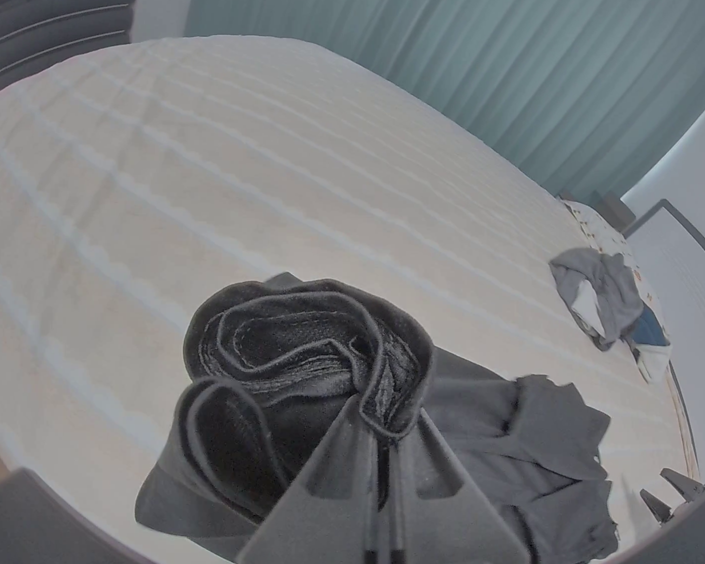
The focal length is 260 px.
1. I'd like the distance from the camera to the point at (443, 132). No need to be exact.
77 cm
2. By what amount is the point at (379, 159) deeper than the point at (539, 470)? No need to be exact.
24 cm
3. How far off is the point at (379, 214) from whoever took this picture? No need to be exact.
33 cm
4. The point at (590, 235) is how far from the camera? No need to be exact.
85 cm
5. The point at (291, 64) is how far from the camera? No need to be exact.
60 cm
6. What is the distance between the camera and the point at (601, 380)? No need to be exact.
33 cm
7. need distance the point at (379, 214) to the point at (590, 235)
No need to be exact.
113 cm
